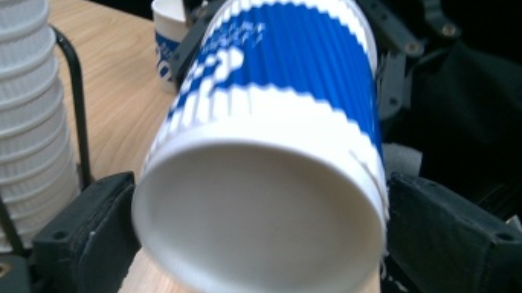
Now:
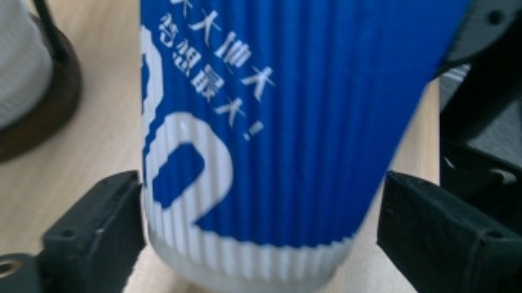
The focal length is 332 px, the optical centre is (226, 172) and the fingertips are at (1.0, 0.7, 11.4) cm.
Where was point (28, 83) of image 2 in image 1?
[59, 201]
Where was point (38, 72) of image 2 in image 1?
[68, 193]
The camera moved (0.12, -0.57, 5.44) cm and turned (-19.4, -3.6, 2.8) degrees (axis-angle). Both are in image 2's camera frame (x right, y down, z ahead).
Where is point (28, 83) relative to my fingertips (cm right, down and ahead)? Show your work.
Same point in image 1: (59, 201)
Lens distortion: small
With the camera's turn undone = (59, 201) rotated by (19.4, 3.6, -2.8) degrees = (80, 95)
Disparity in x = 80 - 28 = 52 px
Pixels from centre = 80 - 226 = -146 px
Depth = (focal length * move right - pixels from centre * move ahead) / disparity = (332 * 0.12 - (-146) * 5.44) / 52 = (39.84 - (-794.24)) / 52 = 834.08 / 52 = 16.0 cm
Right of the camera = (x - centre x) * depth / focal length = (28 - 226) * 16.0 / 332 = -9.5 cm
Down from the camera = (y - centre y) * depth / focal length = (83 - 172) * 16.0 / 332 = -4.3 cm
Offset = (right, down, depth) - fingertips = (-9.5, -4.3, 16.0) - (1.0, 0.7, 11.4) = (-10.5, -5.0, 4.6) cm
Between the fingers? no
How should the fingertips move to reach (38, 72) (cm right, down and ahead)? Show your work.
Same point in image 1: (68, 193)
Lens distortion: small
With the camera's turn undone = (68, 193) rotated by (19.4, 3.6, -2.8) degrees = (87, 87)
Disparity in x = 87 - 38 = 49 px
Pixels from centre = 87 - 226 = -139 px
Depth = (focal length * move right - pixels from centre * move ahead) / disparity = (332 * 0.12 - (-139) * 5.44) / 49 = (39.84 - (-756.16)) / 49 = 796 / 49 = 16.2 cm
Right of the camera = (x - centre x) * depth / focal length = (38 - 226) * 16.2 / 332 = -9.2 cm
Down from the camera = (y - centre y) * depth / focal length = (72 - 172) * 16.2 / 332 = -4.9 cm
Offset = (right, down, depth) - fingertips = (-9.2, -4.9, 16.2) - (1.0, 0.7, 11.4) = (-10.2, -5.6, 4.8) cm
Between the fingers? no
